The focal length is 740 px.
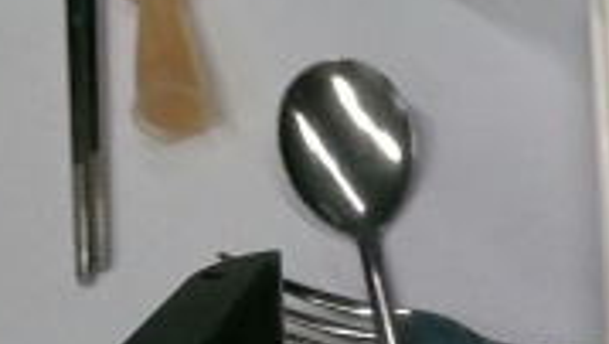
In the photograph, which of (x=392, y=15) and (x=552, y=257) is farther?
(x=392, y=15)

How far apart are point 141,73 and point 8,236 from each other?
5.9 cm

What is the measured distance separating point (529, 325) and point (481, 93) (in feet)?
0.253

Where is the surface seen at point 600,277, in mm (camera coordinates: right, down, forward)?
(70, 25, 166)

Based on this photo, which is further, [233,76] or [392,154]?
[233,76]

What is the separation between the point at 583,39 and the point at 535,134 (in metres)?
0.041

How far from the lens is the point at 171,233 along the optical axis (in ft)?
0.688

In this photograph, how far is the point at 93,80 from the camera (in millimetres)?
258

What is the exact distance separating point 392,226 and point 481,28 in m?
0.078

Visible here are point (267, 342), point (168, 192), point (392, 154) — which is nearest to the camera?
point (267, 342)

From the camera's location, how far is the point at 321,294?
0.183m

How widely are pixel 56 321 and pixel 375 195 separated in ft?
0.286

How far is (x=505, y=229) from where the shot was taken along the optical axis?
0.596ft

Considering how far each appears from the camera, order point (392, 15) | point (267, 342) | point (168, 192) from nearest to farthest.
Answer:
1. point (267, 342)
2. point (168, 192)
3. point (392, 15)

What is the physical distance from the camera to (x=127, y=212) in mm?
219

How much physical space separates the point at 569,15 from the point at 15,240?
0.175m

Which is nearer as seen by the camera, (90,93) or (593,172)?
(593,172)

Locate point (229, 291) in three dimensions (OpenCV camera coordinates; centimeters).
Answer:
(-0.8, 1.4, 8.9)

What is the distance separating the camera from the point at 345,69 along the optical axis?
207 millimetres

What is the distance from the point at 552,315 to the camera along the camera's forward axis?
163mm

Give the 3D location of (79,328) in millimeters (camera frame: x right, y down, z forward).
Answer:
(-55, 40, 197)

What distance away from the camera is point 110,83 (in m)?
0.258

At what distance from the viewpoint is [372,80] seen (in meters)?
0.205
